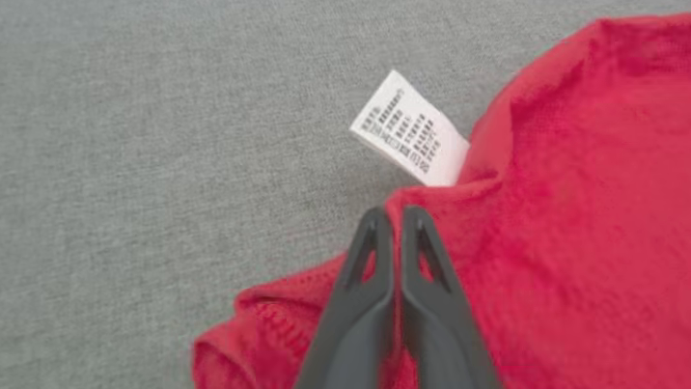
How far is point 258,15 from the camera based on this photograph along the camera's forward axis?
0.712 feet

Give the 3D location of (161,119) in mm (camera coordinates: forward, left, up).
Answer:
(181, 66, 27)

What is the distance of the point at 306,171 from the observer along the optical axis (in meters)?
0.163

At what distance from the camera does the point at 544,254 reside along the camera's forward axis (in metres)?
0.141

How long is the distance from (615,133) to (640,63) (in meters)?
0.041

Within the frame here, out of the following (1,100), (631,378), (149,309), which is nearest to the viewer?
(631,378)

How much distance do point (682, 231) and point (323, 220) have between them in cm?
12.0

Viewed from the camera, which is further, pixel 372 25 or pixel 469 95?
pixel 372 25

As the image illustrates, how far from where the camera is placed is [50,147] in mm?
175

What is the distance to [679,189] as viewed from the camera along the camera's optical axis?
154 millimetres

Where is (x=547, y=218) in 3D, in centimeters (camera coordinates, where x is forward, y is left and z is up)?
(14.8, -6.6, -0.8)

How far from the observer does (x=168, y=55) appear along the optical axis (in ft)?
0.665

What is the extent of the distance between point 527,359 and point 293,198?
86 millimetres

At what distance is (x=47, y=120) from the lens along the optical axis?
0.183m

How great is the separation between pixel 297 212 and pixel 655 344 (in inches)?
4.49

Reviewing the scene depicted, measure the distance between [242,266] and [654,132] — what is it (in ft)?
0.516

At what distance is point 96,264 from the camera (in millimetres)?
148

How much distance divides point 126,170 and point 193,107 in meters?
0.033

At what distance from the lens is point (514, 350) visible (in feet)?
0.410

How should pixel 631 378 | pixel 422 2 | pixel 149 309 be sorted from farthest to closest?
pixel 422 2 > pixel 149 309 > pixel 631 378

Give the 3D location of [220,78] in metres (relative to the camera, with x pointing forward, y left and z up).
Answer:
(0.192, 0.048, 0.045)

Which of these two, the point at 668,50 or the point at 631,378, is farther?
the point at 668,50

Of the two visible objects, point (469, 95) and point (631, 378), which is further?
point (469, 95)
